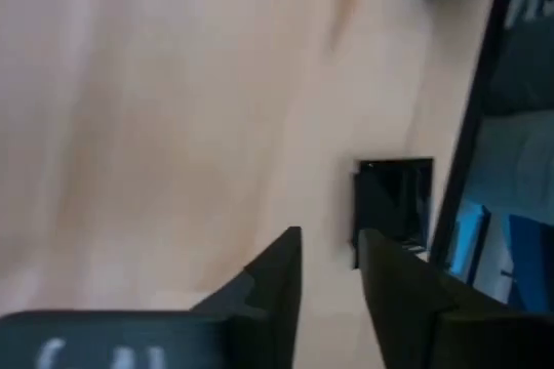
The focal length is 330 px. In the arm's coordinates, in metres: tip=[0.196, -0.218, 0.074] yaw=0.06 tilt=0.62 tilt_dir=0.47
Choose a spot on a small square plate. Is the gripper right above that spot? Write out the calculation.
Small square plate: pixel (393, 200)
Spot straight below the gripper: (250, 212)
Offset right in the picture ≈ 0.089 m
Offset up in the picture ≈ 0.001 m
Picture right, in the arm's axes = (cos(yaw), sin(yaw)) = (cos(0.06), sin(0.06)) = (0.998, 0.060)
Picture up, in the arm's axes = (-sin(yaw), cos(yaw)) = (-0.060, 0.998)
Move = offset right · picture right + offset up · picture up = 0.089 · (0.998, 0.060) + 0.001 · (-0.060, 0.998) = (0.089, 0.006) m
Goal = tip + move = (0.196, -0.218) + (0.089, 0.006) = (0.285, -0.212) m
Length of the move = √(0.089² + 0.006²) = 0.089 m
Lined up (within 0.02 m)? 0.089 ≥ 0.02, so no
